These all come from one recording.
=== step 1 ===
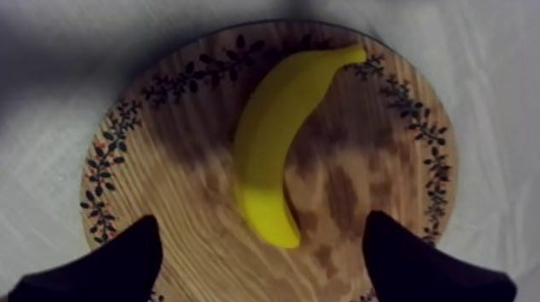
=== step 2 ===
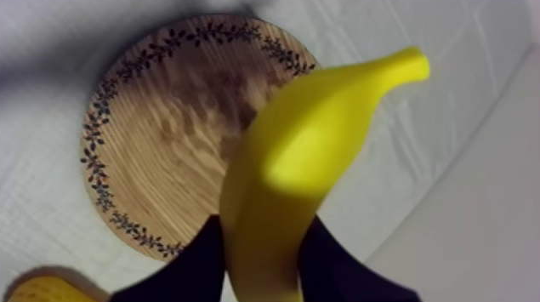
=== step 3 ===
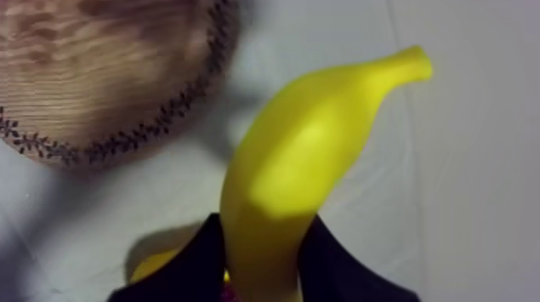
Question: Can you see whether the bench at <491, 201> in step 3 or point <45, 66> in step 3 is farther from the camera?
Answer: The bench at <491, 201> in step 3

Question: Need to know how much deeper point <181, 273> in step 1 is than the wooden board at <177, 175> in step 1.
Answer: 38 mm

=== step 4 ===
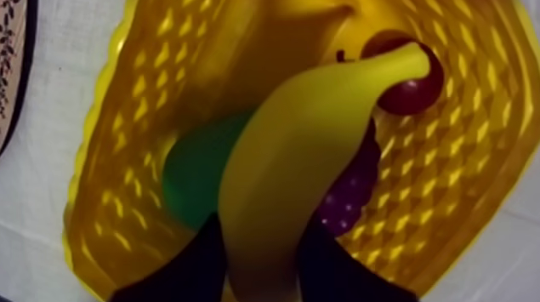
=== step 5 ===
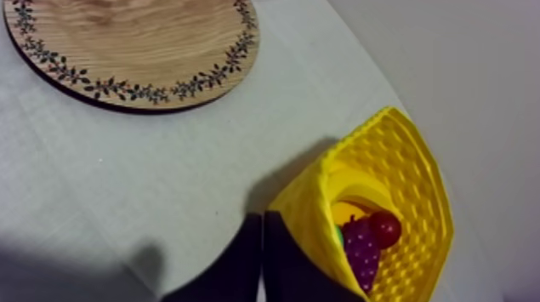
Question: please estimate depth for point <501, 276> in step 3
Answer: 402 mm

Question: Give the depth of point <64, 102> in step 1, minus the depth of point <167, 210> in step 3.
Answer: -159 mm

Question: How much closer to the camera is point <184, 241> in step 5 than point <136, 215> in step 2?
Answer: 93 mm

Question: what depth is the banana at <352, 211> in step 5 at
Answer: 385 mm

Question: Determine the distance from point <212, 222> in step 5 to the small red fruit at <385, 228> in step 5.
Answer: 207 mm

